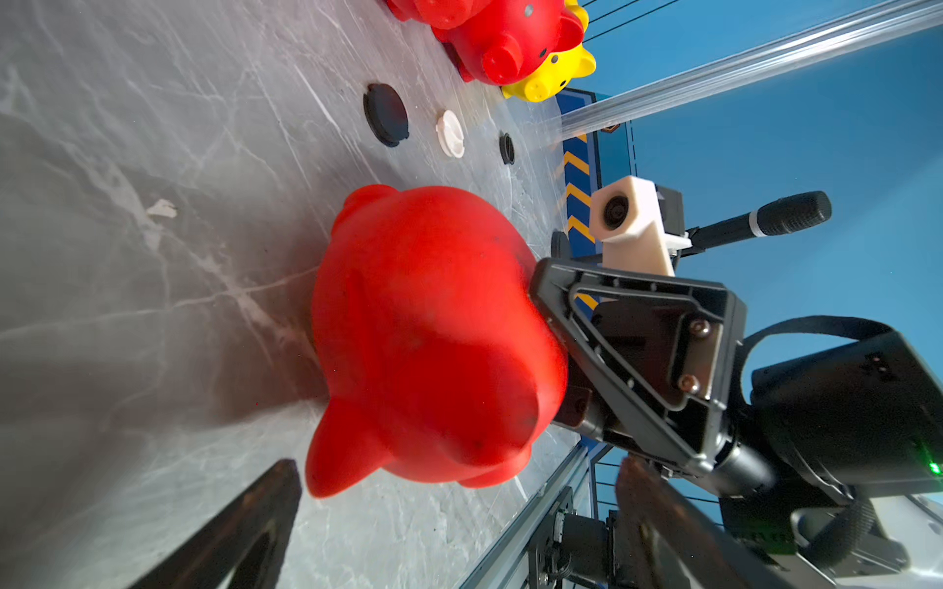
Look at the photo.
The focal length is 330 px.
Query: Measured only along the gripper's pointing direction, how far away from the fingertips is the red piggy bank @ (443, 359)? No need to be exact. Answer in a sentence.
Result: Ignoring sideways offset, the red piggy bank @ (443, 359) is ahead of the fingertips along the gripper's pointing direction by 2 cm.
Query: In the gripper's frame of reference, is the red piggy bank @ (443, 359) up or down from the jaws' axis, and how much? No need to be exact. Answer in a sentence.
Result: Seen from the wrist camera, the red piggy bank @ (443, 359) sits off the gripper axis vertically, at 2 cm up.
